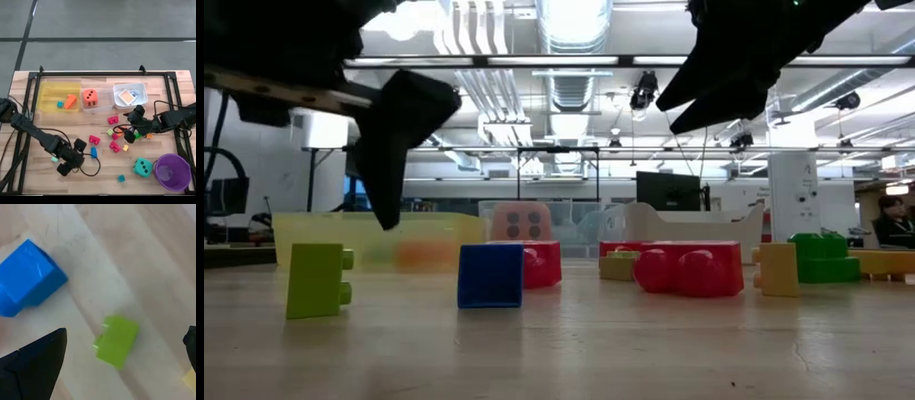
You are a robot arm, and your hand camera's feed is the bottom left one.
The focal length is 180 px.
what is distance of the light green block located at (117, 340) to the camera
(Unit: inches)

5.2 inches.

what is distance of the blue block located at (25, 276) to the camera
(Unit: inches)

4.9 inches.

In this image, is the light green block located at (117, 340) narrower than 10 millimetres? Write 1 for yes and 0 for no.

0

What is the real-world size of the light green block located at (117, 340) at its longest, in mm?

36 millimetres.

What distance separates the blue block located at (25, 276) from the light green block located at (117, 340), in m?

0.081 metres.

